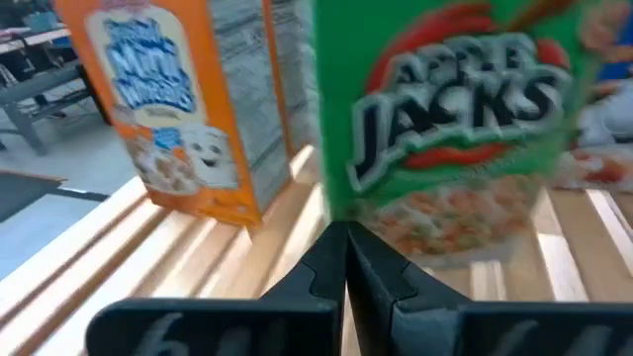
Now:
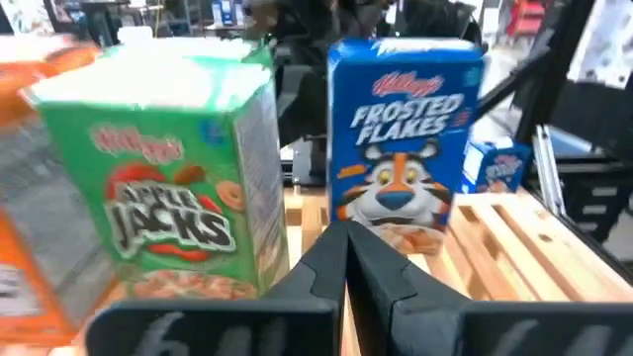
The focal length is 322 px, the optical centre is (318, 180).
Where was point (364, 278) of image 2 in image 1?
on the gripper
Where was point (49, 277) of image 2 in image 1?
[247, 151]
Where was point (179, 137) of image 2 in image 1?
out of view
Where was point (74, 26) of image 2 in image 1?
out of view
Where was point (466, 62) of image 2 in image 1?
out of view
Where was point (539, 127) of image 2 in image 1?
out of view
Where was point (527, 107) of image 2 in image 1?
out of view
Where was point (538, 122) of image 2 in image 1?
out of view
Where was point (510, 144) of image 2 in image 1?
out of view
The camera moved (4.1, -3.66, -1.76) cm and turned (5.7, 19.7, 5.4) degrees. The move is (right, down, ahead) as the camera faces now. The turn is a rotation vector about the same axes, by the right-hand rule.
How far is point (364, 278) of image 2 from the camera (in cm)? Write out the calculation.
Same point in image 1: it moves with the camera, so can't triangulate
Depth by eye ≈ 7.6 cm
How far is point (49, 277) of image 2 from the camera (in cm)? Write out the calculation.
Same point in image 1: (247, 151)
Lens distortion: small
With the camera's turn undone = (247, 151) rotated by (-5.7, -19.7, -5.4) degrees = (115, 195)
Parallax in y = 195 - 277 = -82 px
Pixels from centre = 195 - 180 = 15 px
Depth = (focal length · move down - pixels from centre · move ahead) / parallax = (322 · (-3.66) - 15 · (-1.76)) / (-82) = (-1178.52 - (-26.4)) / (-82) = -1152.12 / (-82) = 14.1 cm
